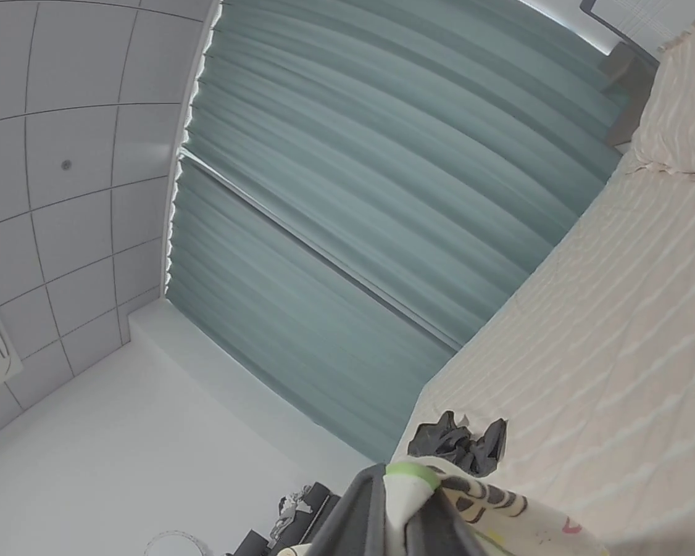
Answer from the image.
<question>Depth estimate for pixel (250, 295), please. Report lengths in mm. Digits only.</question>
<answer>2559</answer>
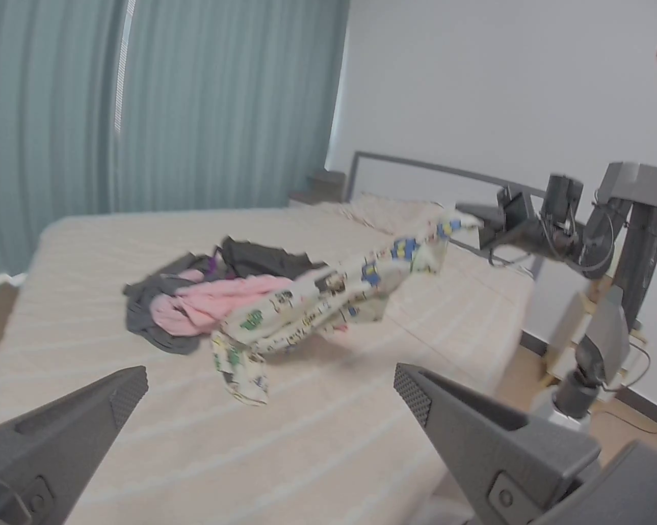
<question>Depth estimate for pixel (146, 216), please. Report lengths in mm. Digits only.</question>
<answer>1067</answer>
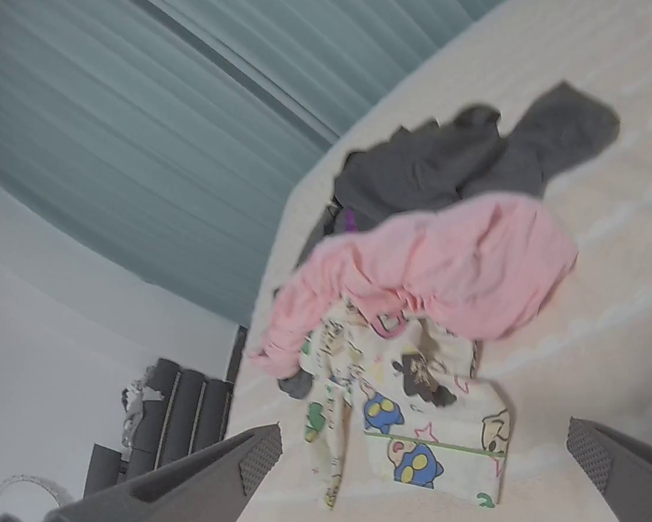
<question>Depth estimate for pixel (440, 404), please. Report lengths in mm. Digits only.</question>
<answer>197</answer>
